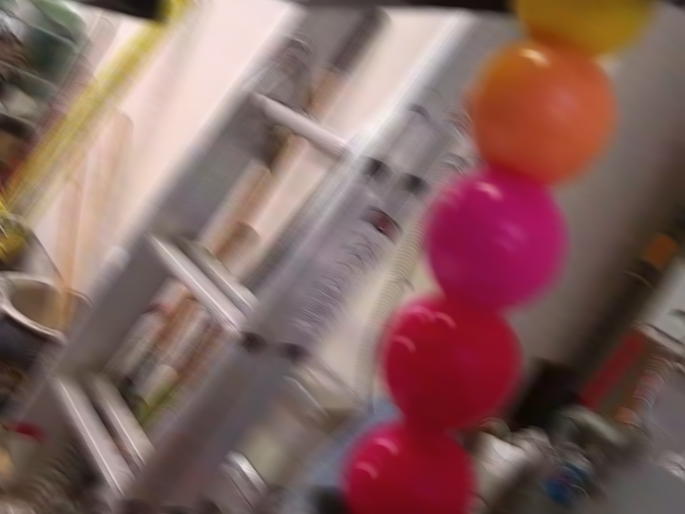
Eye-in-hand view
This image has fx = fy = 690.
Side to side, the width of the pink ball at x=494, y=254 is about 21 mm.
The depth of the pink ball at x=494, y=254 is 100 mm.
